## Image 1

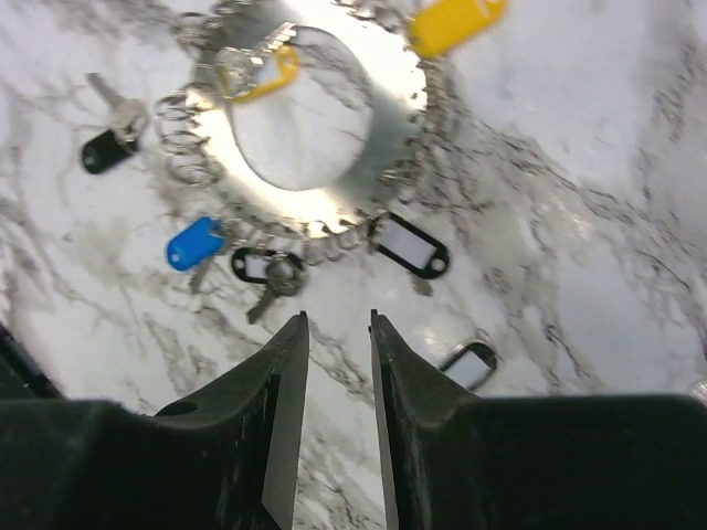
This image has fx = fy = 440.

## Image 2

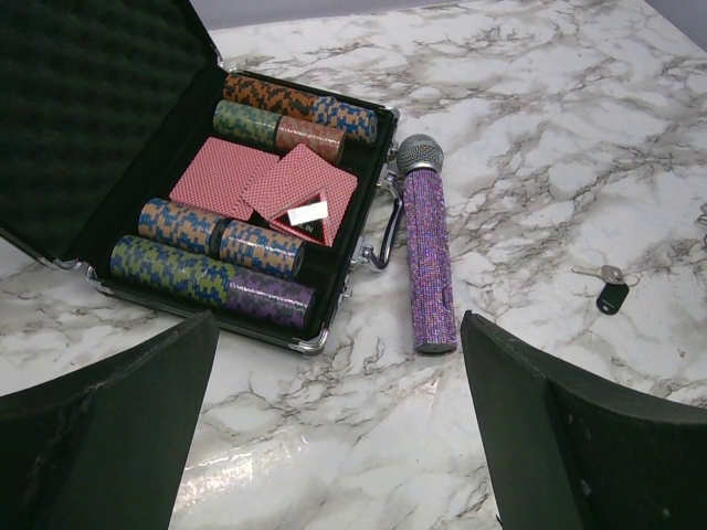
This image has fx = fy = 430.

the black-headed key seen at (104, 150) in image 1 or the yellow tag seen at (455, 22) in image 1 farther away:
black-headed key
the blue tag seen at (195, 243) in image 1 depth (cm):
27.0
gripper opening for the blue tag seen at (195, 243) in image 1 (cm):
2.3
